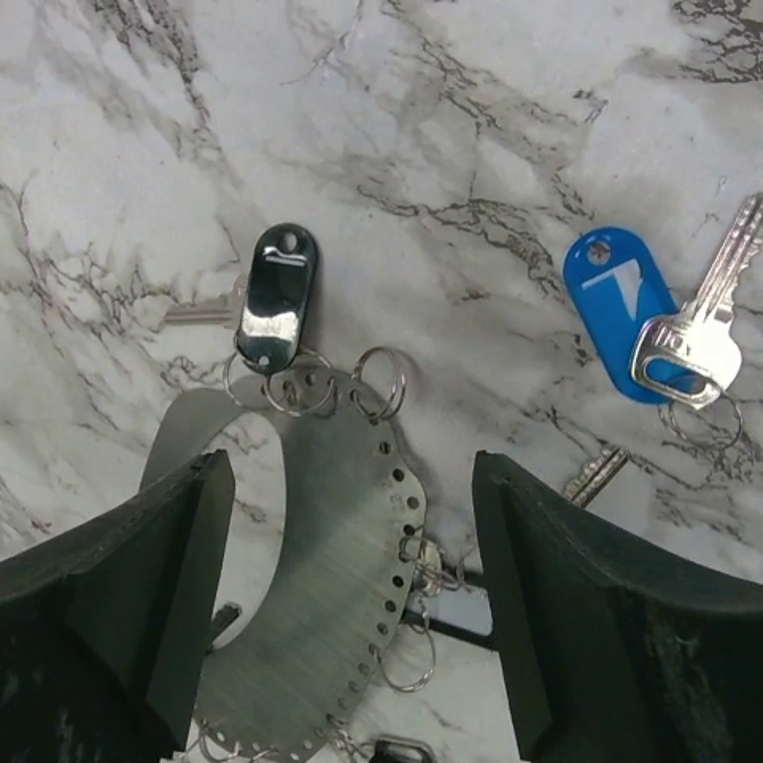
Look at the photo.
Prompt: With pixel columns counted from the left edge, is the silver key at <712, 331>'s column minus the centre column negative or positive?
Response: Positive

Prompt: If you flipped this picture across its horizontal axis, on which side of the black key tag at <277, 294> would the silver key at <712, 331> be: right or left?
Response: Right

